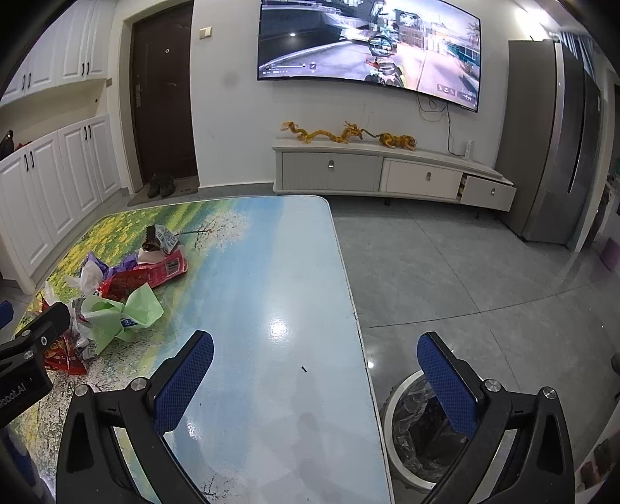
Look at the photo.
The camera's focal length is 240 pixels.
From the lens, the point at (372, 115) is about 103.8 centimetres away.
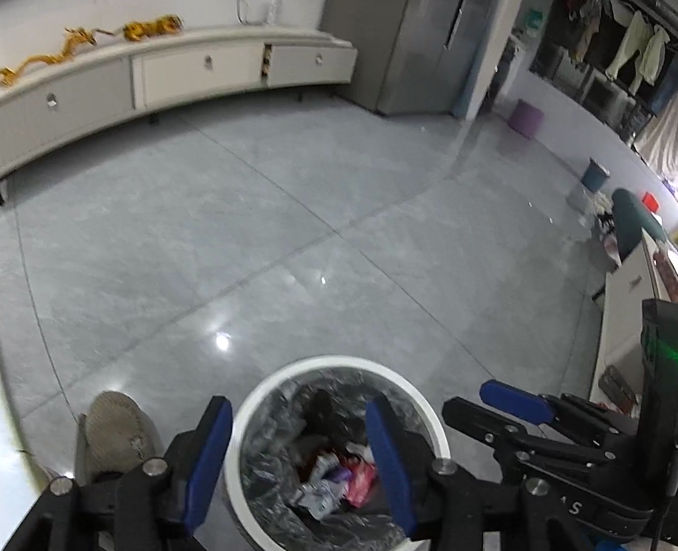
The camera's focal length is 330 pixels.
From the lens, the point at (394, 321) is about 77.6 centimetres away.
